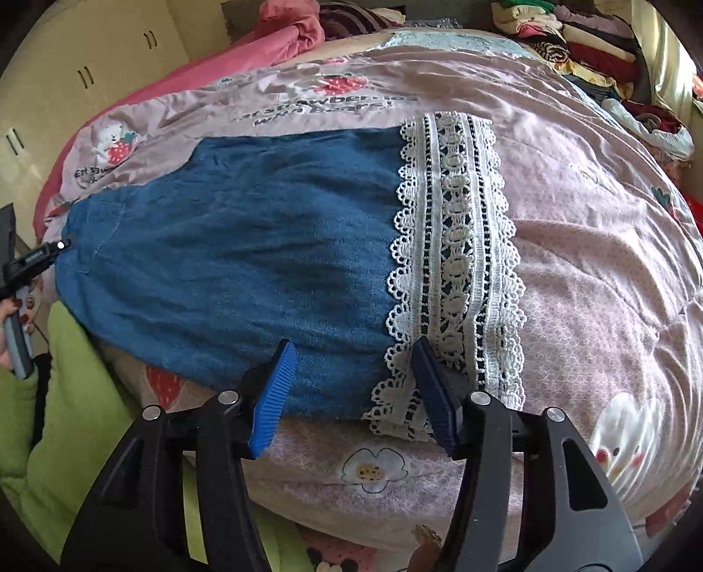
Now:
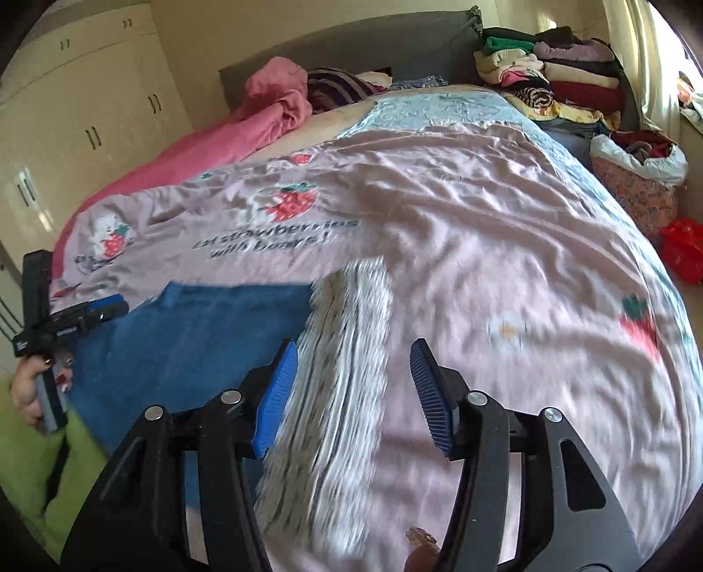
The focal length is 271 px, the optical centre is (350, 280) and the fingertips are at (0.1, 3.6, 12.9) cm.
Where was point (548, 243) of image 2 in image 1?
[591, 131]
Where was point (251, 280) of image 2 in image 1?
[318, 129]
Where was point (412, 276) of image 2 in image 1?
[496, 124]
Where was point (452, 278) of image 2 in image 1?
[529, 131]
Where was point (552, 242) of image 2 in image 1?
[594, 132]
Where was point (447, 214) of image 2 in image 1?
[506, 98]
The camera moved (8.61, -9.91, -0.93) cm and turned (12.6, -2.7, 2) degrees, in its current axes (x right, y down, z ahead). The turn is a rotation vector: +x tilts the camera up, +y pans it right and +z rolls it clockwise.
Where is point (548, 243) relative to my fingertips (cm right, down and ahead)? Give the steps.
Match in image 1: (591, 131)
Lens distortion: too large to triangulate
Depth ≈ 20.3 cm
Right of the camera ≈ 18.5 cm
Down from the camera ≈ -3.4 cm
Offset = (right, down, depth) - fingertips = (18.5, -3.4, 20.3) - (0.1, 3.6, 12.9) = (18.4, -7.0, 7.4) cm
Between the fingers? no
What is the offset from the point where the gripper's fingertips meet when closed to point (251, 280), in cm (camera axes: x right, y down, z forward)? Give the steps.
Match in image 1: (318, 129)
Lens distortion: too large to triangulate
Depth ≈ 29.4 cm
Right of the camera ≈ -11.3 cm
Down from the camera ≈ 0.0 cm
Offset = (right, down, depth) - fingertips = (-11.3, 0.0, 29.4) - (0.1, 3.6, 12.9) = (-11.4, -3.6, 16.5) cm
Between the fingers? no
